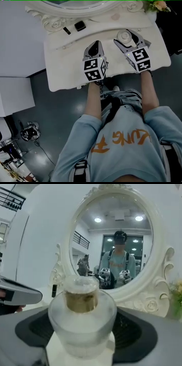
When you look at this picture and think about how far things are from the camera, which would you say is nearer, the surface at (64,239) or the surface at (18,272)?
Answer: the surface at (64,239)
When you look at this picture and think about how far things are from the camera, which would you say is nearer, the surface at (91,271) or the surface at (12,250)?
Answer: the surface at (91,271)
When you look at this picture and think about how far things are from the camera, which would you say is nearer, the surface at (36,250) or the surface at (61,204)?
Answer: the surface at (61,204)
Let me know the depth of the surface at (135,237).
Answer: about 307mm
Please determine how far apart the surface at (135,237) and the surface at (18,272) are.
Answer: about 1592mm
